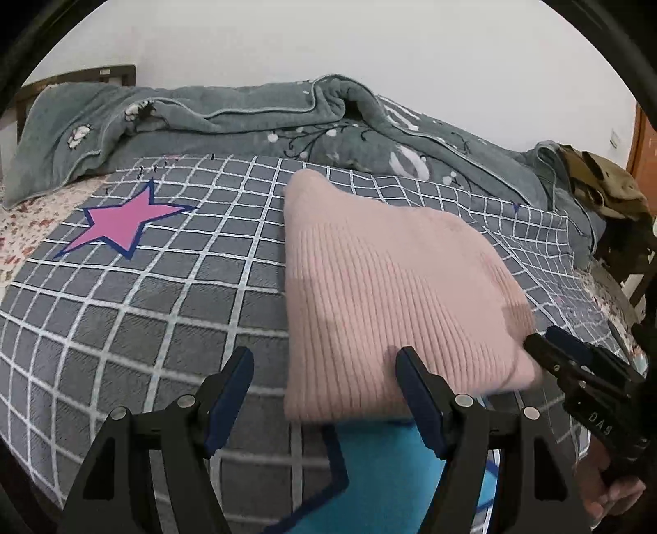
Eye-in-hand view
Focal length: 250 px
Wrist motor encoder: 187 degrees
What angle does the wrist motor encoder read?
The wrist motor encoder reads 187 degrees.
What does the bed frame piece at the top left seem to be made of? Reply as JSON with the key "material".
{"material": "wood"}
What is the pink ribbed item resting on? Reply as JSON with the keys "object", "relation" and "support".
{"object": "pink ribbed item", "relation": "on", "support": "grey checked blanket"}
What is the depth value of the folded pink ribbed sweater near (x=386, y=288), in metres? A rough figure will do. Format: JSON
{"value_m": 0.15}
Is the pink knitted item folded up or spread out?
folded up
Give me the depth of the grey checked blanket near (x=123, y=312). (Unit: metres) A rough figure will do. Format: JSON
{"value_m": 0.14}
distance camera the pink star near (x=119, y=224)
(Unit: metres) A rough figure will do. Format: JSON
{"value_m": 0.21}
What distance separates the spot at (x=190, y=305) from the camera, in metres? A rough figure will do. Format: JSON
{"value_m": 0.16}
